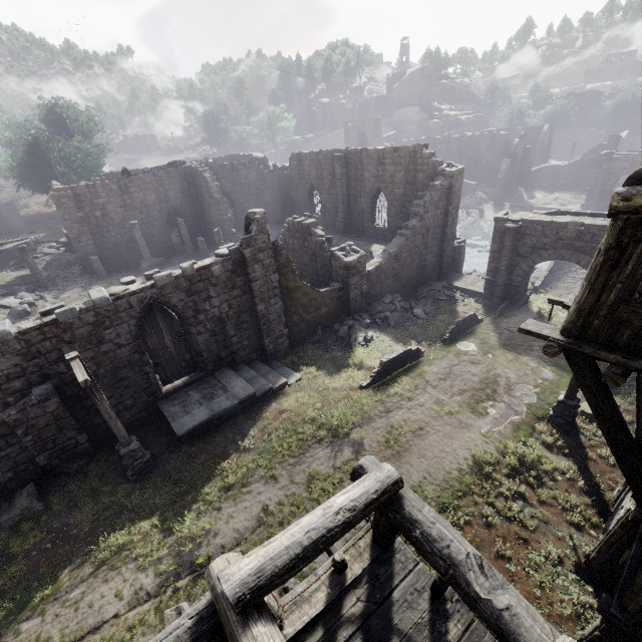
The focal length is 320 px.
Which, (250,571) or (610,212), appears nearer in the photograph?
(250,571)

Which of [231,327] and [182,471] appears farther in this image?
[231,327]

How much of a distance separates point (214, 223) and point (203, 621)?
29.0 meters

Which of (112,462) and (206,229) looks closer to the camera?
(112,462)

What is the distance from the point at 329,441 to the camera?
11.0 meters

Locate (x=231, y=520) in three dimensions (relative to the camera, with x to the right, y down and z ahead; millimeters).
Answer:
(-2530, 5612, 9047)

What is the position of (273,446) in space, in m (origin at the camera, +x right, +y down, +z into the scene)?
(-1.64, 4.33, 11.05)

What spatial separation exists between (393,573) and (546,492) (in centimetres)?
638

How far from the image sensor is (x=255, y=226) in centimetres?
1282

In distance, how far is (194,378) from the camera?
1362 cm

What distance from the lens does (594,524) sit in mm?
8492

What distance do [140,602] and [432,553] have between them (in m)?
7.69

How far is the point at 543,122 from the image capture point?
234 feet

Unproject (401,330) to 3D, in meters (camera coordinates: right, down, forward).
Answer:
(4.47, 0.53, 17.75)

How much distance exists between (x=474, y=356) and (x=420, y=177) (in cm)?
1388

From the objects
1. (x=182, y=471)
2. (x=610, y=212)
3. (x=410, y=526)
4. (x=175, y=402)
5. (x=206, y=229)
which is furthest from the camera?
(x=206, y=229)

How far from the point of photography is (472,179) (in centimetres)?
5600

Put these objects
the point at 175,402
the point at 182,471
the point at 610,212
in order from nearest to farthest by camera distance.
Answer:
the point at 610,212, the point at 182,471, the point at 175,402

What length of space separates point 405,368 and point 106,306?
11904mm

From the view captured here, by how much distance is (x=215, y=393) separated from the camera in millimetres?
13000

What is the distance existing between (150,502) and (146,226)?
24762 mm

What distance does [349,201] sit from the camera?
28.4 m

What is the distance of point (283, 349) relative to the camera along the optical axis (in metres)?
15.9
